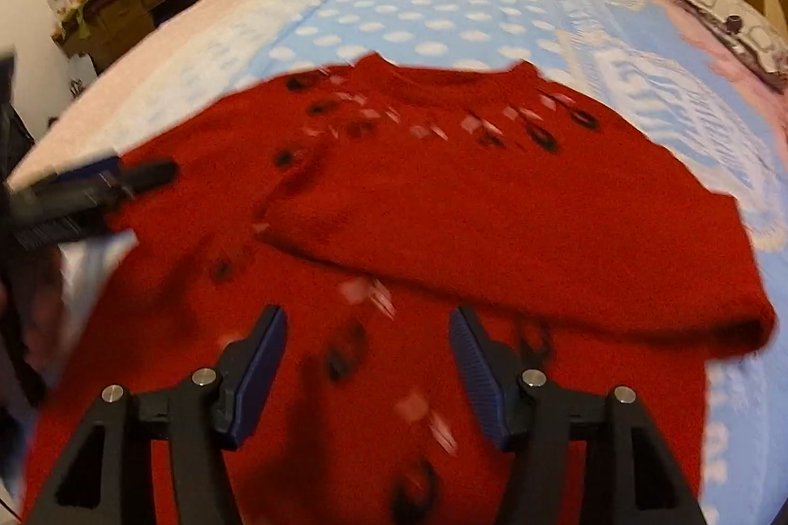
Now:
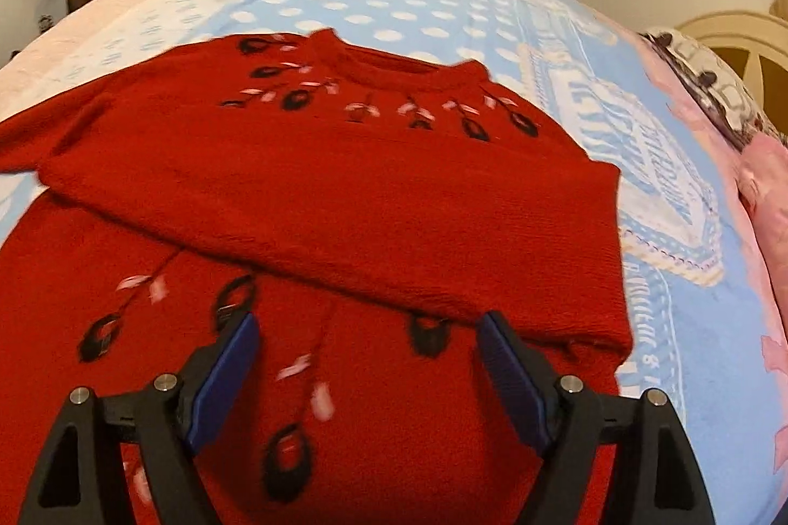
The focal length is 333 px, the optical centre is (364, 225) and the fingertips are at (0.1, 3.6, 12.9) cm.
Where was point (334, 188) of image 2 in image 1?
[421, 220]
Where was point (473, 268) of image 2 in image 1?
[568, 275]
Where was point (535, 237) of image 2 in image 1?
[619, 236]
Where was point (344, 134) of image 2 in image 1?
[417, 162]
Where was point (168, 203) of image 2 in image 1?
[255, 252]
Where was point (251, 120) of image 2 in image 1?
[320, 160]
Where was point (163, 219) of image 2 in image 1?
[253, 267]
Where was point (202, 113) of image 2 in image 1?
[268, 160]
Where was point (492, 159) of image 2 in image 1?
[566, 163]
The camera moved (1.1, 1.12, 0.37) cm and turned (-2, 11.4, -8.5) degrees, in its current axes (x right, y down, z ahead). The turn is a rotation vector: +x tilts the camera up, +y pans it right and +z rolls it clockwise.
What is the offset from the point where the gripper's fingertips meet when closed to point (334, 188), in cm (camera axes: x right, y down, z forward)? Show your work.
In image 1: (421, 220)
Lens distortion: small
With the camera's turn undone = (421, 220) rotated by (2, -11.4, 8.5) degrees = (355, 212)
Parallax in y = 212 − 188 = 24 px
Pixels from centre = 212 − 225 = -13 px
Depth = (focal length × move down − pixels from centre × move ahead) / parallax = (333 × 1.12 − (-13) × 0.37) / 24 = (372.96 − (-4.81)) / 24 = 377.77 / 24 = 15.7 cm
Right of the camera = (x − centre x) × depth / focal length = (334 − 364) × 15.7 / 333 = -1.4 cm
Down from the camera = (y − centre y) × depth / focal length = (188 − 225) × 15.7 / 333 = -1.7 cm
From the fingertips = (right, down, depth) − fingertips = (-1.4, -1.7, 15.7) − (0.1, 3.6, 12.9) = (-1.5, -5.3, 2.8) cm
Is that point where the fingertips would close? no
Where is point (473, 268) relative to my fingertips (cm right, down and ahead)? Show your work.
In image 1: (568, 275)
Lens distortion: too large to triangulate
Depth ≈ 14.6 cm
Right of the camera ≈ 5.0 cm
Down from the camera ≈ 2.0 cm
From the fingertips = (right, down, depth) − fingertips = (5.0, 2.0, 14.6) − (0.1, 3.6, 12.9) = (4.9, -1.6, 1.7) cm
Is that point where the fingertips would close? no
